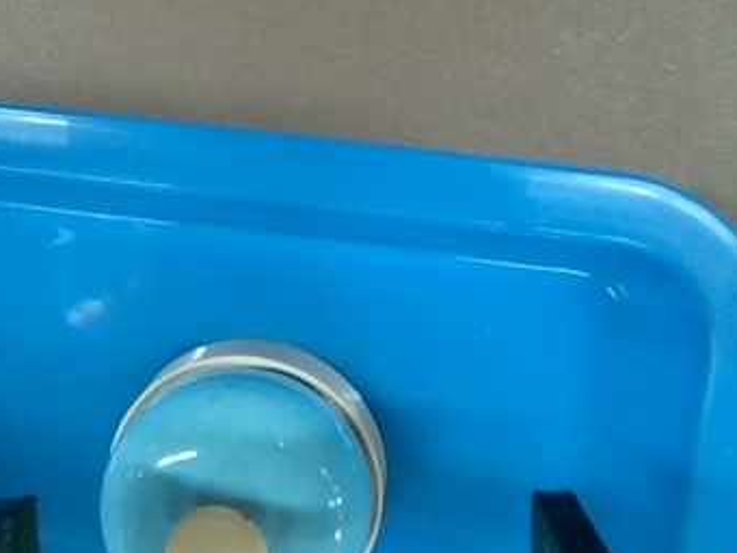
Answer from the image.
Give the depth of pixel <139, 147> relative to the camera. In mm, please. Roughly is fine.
161 mm.
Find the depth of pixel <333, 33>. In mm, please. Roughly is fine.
186 mm.
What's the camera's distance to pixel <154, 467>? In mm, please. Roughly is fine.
173 mm.
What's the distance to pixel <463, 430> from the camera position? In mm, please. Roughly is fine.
201 mm.
